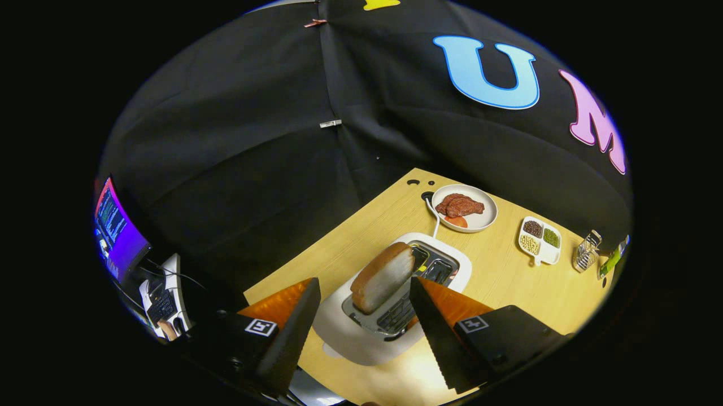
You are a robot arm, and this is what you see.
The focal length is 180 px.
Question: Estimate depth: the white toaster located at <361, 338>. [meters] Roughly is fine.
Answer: Looks like 0.15 meters.

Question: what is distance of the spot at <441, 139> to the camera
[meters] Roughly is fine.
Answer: 0.58 meters or so.

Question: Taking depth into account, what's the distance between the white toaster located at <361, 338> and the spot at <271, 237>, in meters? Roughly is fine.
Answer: Straight line: 0.72 meters.

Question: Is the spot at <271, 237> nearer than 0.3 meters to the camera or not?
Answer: No

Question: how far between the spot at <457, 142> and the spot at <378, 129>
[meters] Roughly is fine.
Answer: It comes to 0.34 meters.

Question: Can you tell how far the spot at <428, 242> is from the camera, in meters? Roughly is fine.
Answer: That's 0.24 meters.

